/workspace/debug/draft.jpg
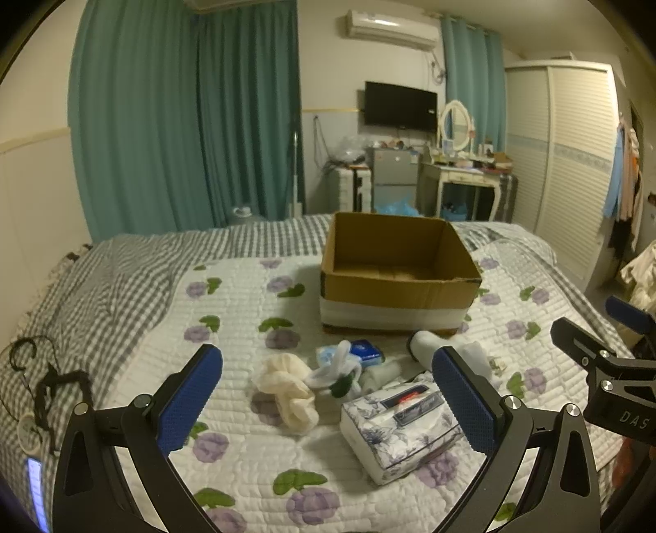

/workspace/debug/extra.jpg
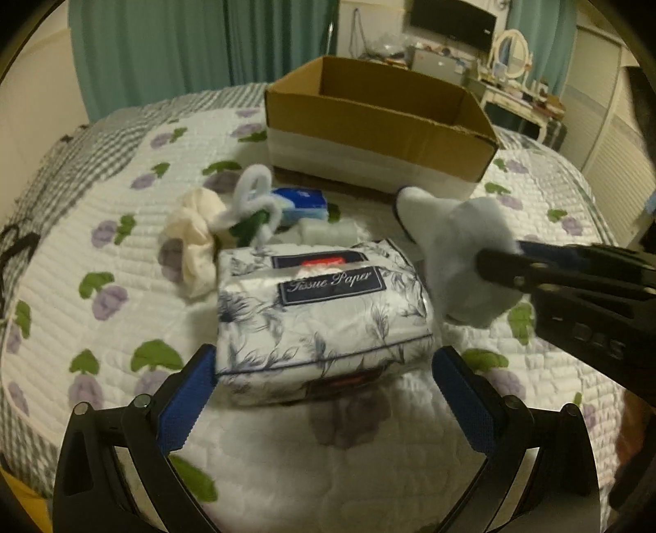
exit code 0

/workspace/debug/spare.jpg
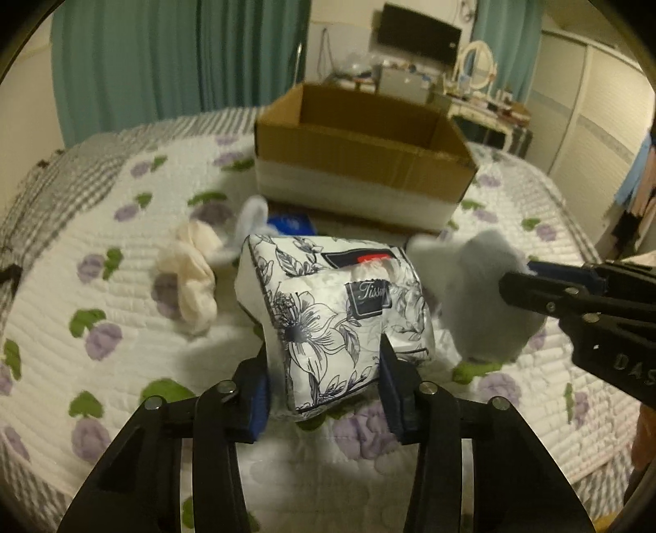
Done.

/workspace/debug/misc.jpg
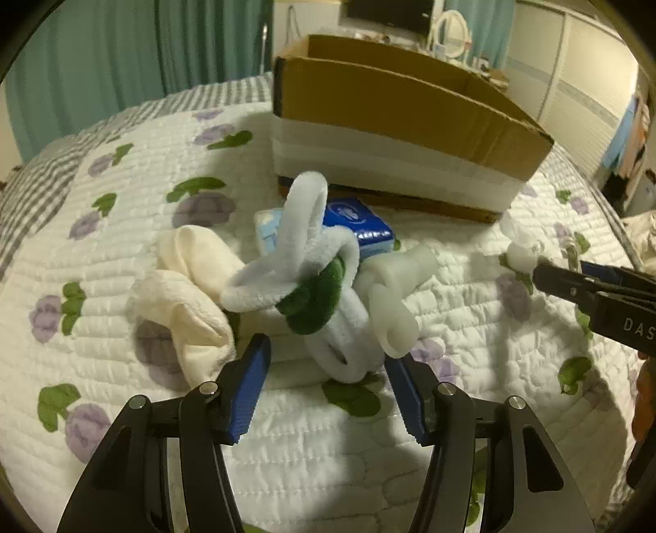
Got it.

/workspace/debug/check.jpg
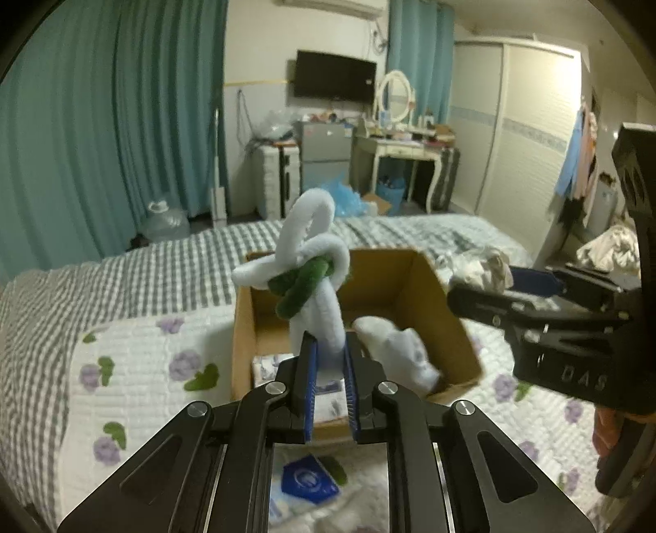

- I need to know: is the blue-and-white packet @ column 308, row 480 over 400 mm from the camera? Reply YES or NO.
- NO.
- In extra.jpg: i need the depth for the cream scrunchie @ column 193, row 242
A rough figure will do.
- 183 mm.
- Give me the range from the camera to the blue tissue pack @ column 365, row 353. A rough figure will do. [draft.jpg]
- 300 mm.
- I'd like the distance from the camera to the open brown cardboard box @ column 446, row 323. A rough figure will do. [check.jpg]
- 252 mm.
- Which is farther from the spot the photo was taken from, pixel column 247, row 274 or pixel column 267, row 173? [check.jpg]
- Pixel column 267, row 173.
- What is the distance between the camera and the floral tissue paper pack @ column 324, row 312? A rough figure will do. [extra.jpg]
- 113 mm.
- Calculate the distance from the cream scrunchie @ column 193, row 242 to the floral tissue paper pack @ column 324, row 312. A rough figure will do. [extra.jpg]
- 135 mm.
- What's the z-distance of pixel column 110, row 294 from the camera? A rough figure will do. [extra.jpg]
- 187 mm.
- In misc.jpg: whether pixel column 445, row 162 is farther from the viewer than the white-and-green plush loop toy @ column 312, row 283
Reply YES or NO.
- YES.
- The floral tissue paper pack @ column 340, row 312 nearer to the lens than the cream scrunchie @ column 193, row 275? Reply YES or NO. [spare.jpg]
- YES.
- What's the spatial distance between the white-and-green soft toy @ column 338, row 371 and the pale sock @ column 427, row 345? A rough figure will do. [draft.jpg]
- 113 mm.
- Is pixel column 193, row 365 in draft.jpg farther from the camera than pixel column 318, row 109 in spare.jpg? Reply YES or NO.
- NO.
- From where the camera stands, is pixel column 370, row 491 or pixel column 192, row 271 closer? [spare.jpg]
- Pixel column 370, row 491.
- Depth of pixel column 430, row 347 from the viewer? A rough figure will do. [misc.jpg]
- 131 mm.
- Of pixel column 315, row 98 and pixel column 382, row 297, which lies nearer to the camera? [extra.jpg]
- Pixel column 382, row 297.
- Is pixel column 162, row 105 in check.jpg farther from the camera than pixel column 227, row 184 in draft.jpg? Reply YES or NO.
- NO.
